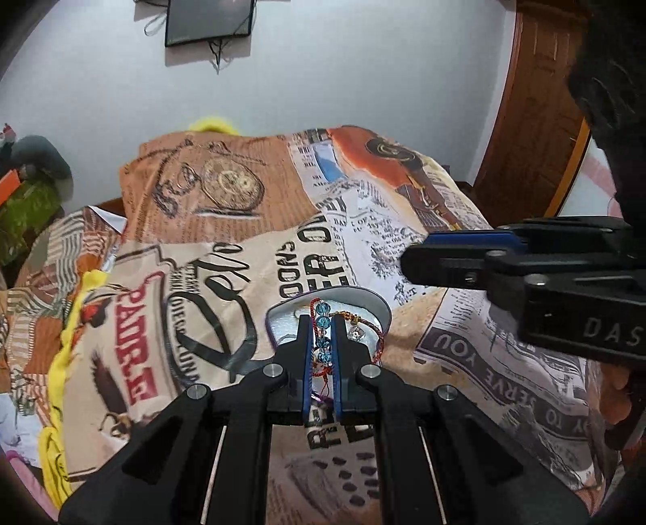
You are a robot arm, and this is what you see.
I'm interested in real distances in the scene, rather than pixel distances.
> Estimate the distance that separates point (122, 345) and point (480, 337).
approximately 31.7 cm
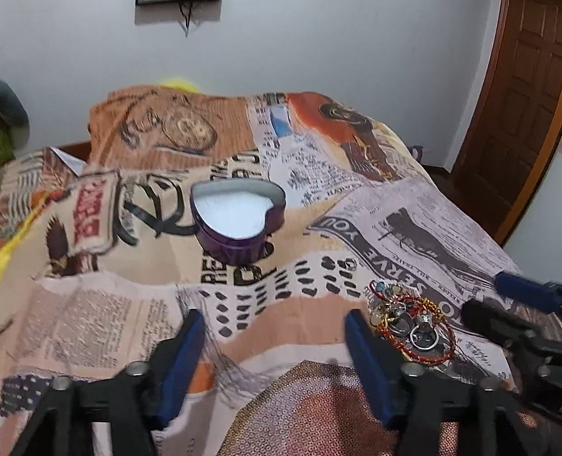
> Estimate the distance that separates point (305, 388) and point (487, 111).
approximately 225.5 cm
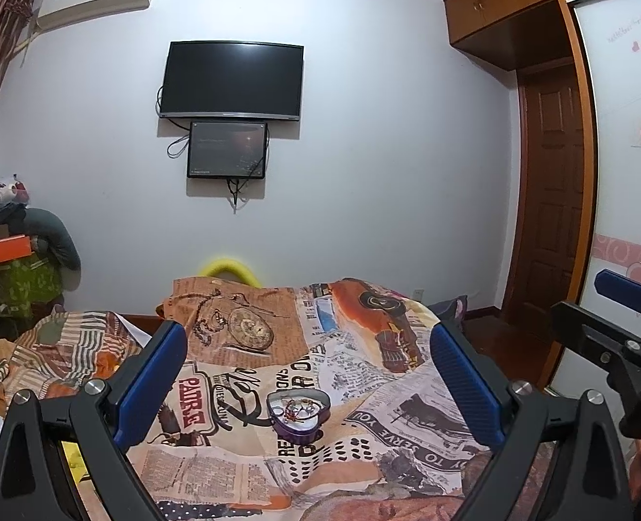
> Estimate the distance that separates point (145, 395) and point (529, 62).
approximately 261.6 cm
